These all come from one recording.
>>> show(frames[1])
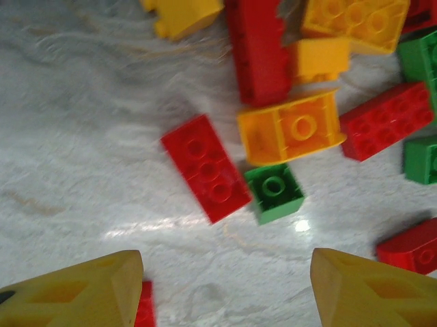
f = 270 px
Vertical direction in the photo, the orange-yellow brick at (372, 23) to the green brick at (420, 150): down.
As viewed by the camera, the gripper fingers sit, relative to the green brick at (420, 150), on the left.
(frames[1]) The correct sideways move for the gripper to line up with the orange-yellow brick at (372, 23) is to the right.
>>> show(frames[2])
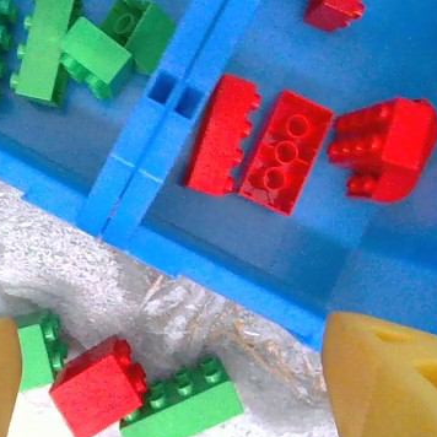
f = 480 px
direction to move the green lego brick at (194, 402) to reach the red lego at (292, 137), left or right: right
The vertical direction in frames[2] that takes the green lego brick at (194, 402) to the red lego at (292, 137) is up.
